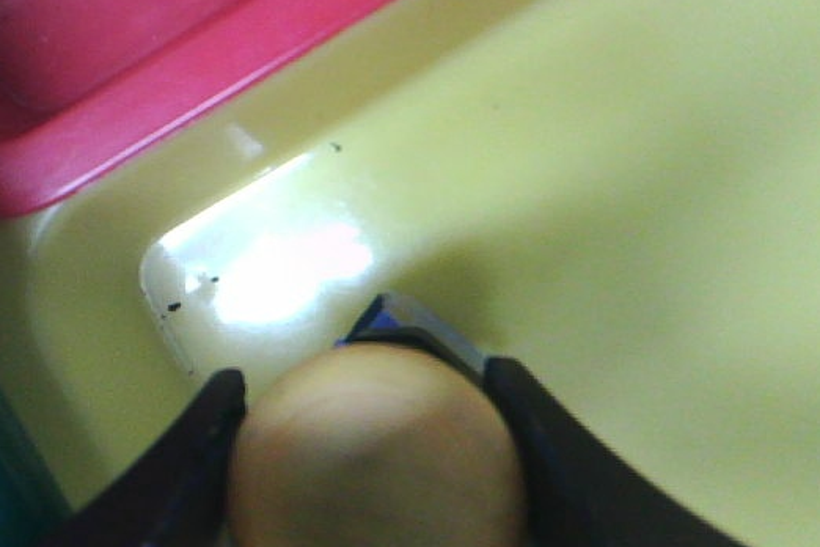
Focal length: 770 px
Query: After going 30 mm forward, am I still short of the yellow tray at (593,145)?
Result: yes
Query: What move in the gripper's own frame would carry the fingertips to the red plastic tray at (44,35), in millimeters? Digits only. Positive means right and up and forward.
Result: [-76, +47, +83]
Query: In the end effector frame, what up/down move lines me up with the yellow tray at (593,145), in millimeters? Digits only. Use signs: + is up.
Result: +25
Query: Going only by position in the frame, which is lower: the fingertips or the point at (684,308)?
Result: the fingertips
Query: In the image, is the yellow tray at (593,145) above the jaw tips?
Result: yes
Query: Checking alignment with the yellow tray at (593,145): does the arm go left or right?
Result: right
